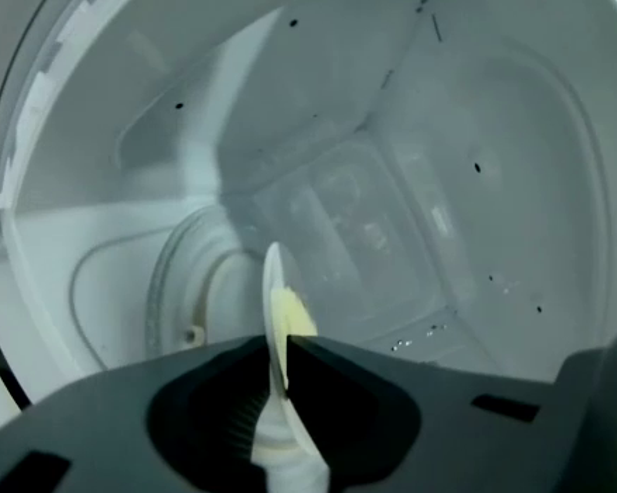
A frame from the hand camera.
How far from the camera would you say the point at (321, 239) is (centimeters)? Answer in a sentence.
The camera is separated from the point at (321, 239) by 28.3 centimeters.
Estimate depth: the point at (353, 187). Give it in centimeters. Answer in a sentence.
The point at (353, 187) appears at a camera distance of 25.8 centimeters.
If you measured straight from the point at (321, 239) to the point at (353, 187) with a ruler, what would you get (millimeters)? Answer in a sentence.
From the point at (321, 239) to the point at (353, 187) it is 79 millimeters.
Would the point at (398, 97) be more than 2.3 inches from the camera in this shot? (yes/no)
yes
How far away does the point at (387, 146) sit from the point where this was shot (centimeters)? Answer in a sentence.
The point at (387, 146) is at a depth of 21.5 centimeters.
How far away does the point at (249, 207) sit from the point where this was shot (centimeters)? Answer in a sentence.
The depth of the point at (249, 207) is 24.2 centimeters.
